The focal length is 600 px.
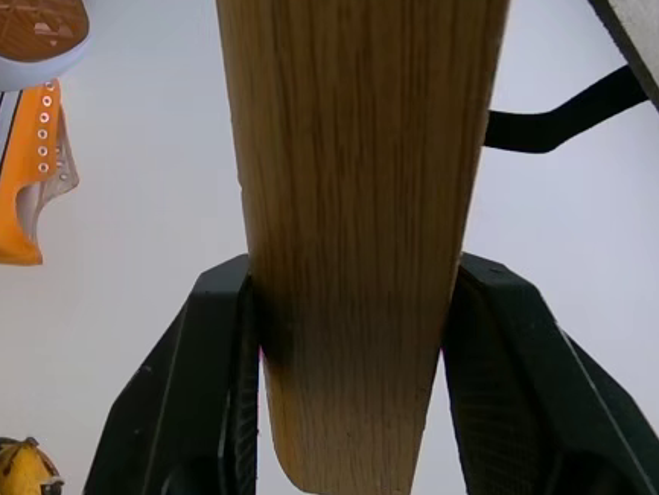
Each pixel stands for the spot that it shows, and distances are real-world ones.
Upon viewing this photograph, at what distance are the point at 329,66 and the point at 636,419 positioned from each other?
49mm

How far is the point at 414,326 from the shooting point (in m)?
0.08

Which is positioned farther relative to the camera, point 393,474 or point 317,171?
point 393,474

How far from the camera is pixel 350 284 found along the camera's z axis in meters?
0.08

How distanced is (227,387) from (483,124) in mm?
39

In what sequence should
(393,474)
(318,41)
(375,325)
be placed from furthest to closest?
1. (393,474)
2. (375,325)
3. (318,41)

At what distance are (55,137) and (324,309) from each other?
54.0cm

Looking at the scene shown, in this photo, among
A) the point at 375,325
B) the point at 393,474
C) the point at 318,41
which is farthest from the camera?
the point at 393,474

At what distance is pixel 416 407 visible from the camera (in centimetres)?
9.9

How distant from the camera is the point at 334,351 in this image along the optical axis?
8.9cm

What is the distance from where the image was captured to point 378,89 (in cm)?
6.2

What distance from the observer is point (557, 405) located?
0.06 meters

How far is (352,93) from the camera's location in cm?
6.3

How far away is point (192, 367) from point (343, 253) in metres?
0.02

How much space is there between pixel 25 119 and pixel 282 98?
1.751ft

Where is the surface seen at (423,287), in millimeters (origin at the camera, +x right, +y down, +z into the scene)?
(12, 5, 78)

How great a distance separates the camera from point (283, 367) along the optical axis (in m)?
0.09

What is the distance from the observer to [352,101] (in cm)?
6.3

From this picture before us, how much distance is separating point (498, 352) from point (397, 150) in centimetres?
2.6

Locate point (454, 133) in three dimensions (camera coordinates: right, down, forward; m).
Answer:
(0.013, -0.012, 0.064)

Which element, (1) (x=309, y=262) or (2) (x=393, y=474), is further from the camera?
(2) (x=393, y=474)

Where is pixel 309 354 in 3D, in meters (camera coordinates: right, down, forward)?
(-0.003, 0.016, 0.090)
